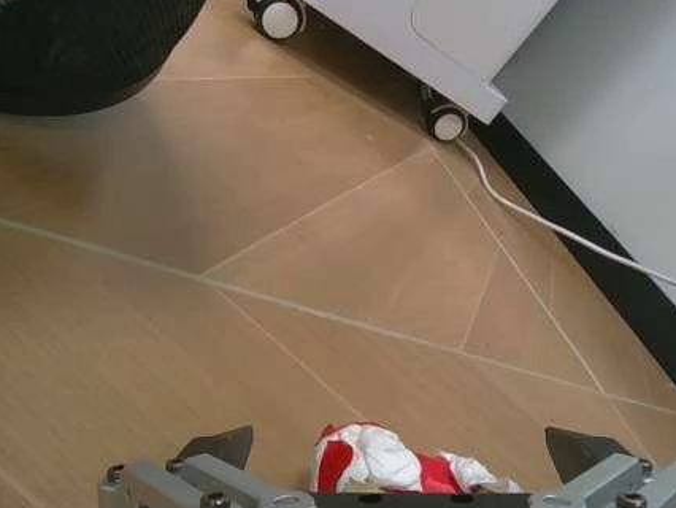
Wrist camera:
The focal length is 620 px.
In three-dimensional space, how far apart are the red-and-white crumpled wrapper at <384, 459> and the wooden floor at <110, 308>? ~128mm.
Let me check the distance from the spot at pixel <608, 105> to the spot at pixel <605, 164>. ~94mm.
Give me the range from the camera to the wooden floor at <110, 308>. ~256mm.
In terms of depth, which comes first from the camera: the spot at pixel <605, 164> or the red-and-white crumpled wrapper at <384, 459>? The red-and-white crumpled wrapper at <384, 459>.
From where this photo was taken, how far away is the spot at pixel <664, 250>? ~779mm.
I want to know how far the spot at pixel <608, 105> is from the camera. ~909mm.
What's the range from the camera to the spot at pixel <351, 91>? ~768mm.
